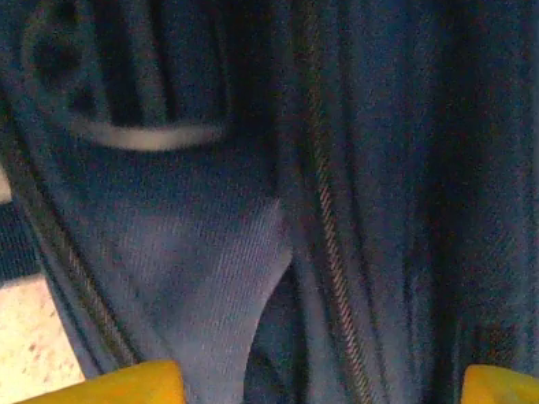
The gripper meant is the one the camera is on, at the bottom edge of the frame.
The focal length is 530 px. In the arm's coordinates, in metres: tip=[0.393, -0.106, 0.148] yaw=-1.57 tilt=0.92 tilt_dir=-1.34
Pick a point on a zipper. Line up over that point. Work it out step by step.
Zipper: pixel (43, 219)
Going straight down, the gripper lands at: (144, 303)
Offset right in the image ~ -0.014 m
Offset up in the image ~ 0.021 m
Image right, in the arm's axes = (cos(yaw), sin(yaw)) = (cos(-1.57), sin(-1.57)) = (0.001, -1.000)
Image up, in the arm's axes = (-sin(yaw), cos(yaw)) = (1.000, 0.001)
Move = offset right * image right + offset up * image up = -0.014 * (0.001, -1.000) + 0.021 * (1.000, 0.001) = (0.021, 0.014) m
Target = tip + move = (0.393, -0.106) + (0.021, 0.014) = (0.414, -0.092) m
Length of the move = sqrt(0.021**2 + 0.014**2) = 0.025 m
Lined up before moving (within 0.02 m)? 0.025 >= 0.02, so no
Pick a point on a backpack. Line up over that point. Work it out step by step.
Backpack: pixel (219, 92)
Going straight down, the gripper lands at: (144, 303)
Offset right in the image ~ 0.020 m
Offset up in the image ~ 0.048 m
Image right, in the arm's axes = (cos(yaw), sin(yaw)) = (cos(-1.57), sin(-1.57)) = (0.001, -1.000)
Image up, in the arm's axes = (-sin(yaw), cos(yaw)) = (1.000, 0.001)
Move = offset right * image right + offset up * image up = 0.020 * (0.001, -1.000) + 0.048 * (1.000, 0.001) = (0.048, -0.020) m
Target = tip + move = (0.393, -0.106) + (0.048, -0.020) = (0.441, -0.126) m
Length of the move = sqrt(0.048**2 + (-0.020)**2) = 0.052 m
Lined up before moving (within 0.02 m)? 0.052 >= 0.02, so no
